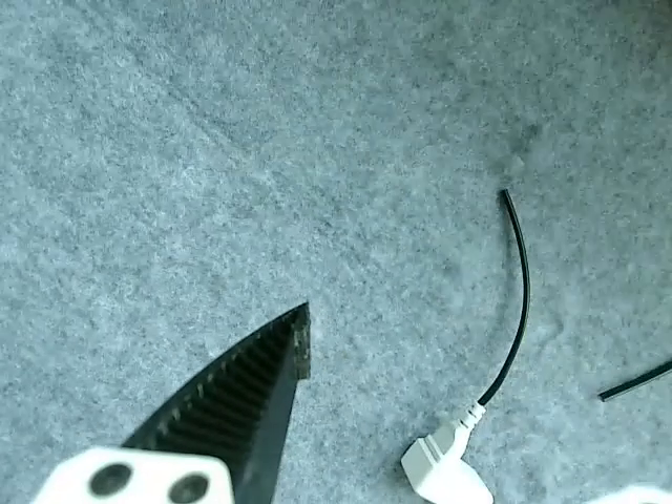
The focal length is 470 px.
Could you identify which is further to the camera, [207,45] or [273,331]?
[207,45]

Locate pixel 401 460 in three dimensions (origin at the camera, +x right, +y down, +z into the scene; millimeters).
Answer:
(39, 123, 283)

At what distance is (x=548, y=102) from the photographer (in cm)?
25.2

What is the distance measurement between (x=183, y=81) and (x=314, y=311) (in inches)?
5.24

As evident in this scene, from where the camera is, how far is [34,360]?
0.244m

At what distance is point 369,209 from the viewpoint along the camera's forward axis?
251 mm

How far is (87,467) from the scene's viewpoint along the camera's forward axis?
71 millimetres

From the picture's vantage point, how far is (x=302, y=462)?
27.7cm

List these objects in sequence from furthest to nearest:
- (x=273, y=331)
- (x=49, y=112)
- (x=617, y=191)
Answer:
(x=617, y=191) → (x=49, y=112) → (x=273, y=331)

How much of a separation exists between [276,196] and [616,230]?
19.4cm

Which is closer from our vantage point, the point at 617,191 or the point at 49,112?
the point at 49,112

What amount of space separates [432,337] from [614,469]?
0.527 feet

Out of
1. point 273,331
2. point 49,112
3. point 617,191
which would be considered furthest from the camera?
point 617,191

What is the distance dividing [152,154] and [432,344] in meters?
0.180

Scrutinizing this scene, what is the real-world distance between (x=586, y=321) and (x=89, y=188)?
0.282 meters

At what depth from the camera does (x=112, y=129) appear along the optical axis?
228mm

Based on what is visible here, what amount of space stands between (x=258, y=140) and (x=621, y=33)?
0.651 feet

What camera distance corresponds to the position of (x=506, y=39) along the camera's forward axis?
0.243m

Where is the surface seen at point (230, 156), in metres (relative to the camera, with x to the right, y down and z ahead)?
(-0.053, -0.048, 0.237)

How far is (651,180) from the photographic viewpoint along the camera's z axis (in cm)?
26.9

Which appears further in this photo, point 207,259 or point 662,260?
point 662,260

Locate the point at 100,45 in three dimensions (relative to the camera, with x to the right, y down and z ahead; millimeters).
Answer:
(-109, -96, 220)

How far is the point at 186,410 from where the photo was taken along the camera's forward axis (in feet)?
0.293
